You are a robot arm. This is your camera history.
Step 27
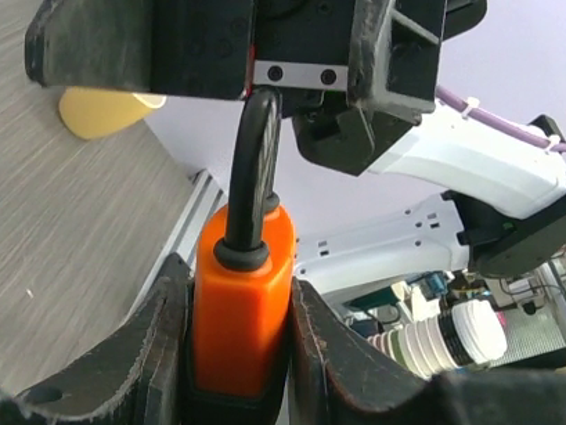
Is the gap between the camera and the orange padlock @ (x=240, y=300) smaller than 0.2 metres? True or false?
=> True.
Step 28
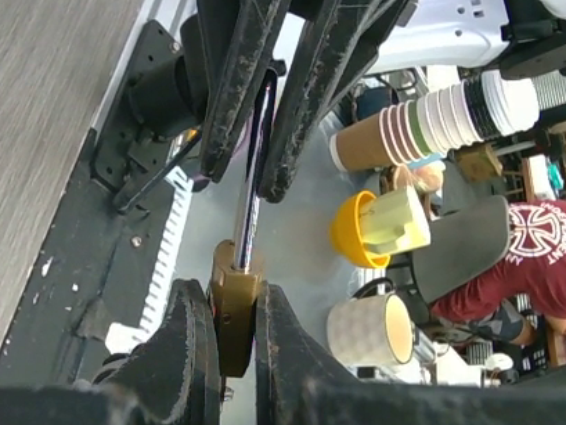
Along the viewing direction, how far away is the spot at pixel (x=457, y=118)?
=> Around 0.740 metres.
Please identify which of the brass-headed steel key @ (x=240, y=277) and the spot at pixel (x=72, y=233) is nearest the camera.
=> The brass-headed steel key @ (x=240, y=277).
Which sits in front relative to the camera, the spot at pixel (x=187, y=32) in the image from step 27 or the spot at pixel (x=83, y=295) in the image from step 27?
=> The spot at pixel (x=187, y=32) in the image from step 27.
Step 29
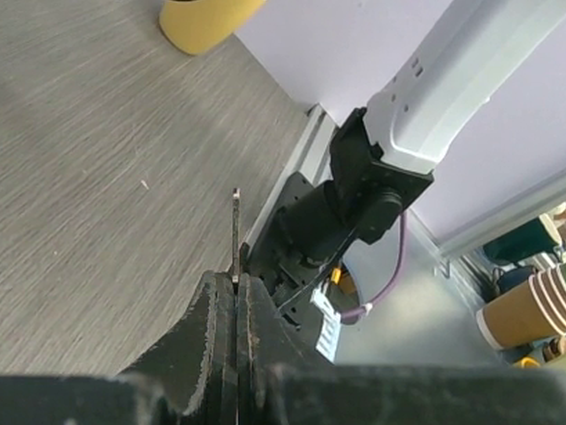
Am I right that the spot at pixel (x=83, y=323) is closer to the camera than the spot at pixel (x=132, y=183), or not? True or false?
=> True.
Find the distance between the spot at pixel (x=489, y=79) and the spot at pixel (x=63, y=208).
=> Around 0.301 metres.
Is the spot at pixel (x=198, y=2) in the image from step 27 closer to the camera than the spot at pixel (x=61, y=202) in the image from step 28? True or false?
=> True.
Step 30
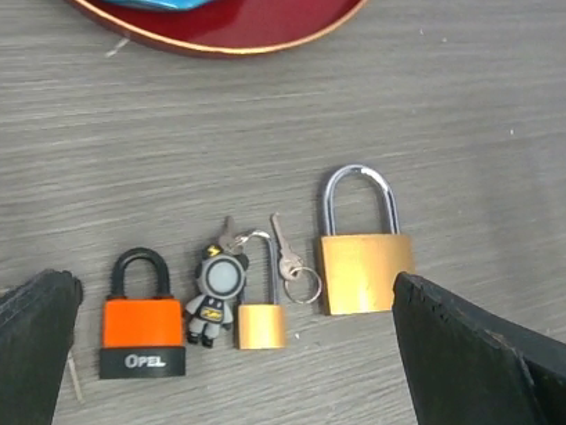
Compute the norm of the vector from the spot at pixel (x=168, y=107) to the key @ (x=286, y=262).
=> Around 0.124 metres.
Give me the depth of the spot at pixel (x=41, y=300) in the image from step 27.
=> Around 0.475 metres.
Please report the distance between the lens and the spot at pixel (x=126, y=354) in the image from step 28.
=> Around 0.428 metres.
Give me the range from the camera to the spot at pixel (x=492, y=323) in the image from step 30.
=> Around 0.108 metres.
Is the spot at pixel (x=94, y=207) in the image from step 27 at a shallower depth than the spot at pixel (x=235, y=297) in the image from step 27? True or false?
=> False.
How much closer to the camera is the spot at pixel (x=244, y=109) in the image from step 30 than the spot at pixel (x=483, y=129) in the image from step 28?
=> 0.377 metres.
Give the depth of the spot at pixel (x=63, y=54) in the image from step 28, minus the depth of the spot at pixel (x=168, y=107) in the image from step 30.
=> 0.105 metres.
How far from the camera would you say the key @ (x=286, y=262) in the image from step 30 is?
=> Around 0.345 metres.
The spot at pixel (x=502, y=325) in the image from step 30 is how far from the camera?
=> Around 0.108 metres.
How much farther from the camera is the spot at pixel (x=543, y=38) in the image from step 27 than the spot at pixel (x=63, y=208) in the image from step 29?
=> 0.341 metres.
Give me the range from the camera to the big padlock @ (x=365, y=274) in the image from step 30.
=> Around 0.347 metres.
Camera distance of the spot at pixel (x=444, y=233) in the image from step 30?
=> Around 0.399 metres.
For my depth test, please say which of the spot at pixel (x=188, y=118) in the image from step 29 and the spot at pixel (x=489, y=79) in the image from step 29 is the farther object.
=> The spot at pixel (x=188, y=118) in the image from step 29.
